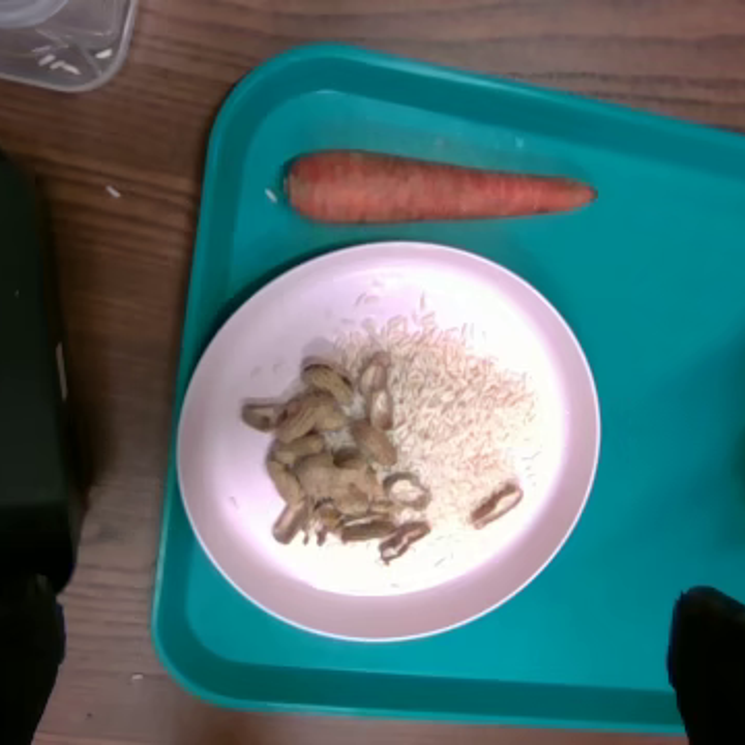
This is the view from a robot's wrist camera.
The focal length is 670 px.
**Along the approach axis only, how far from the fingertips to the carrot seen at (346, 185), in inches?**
The approach-axis offset between the TCP and the carrot seen at (346, 185) is 7.5 inches.

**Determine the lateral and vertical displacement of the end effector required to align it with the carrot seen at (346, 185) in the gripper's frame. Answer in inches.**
Aligning the claw with the carrot seen at (346, 185) in the tool frame takes 0.3 inches to the left and 1.0 inches up.

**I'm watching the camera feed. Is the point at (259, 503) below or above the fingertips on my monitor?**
The point at (259, 503) appears above the fingertips in the picture.

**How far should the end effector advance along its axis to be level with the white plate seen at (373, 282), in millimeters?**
To be level with the white plate seen at (373, 282), the gripper must still advance 202 millimeters.

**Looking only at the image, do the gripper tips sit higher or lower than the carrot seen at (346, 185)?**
The gripper tips are lower in the image.

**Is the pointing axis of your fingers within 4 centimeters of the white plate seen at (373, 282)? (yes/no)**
yes

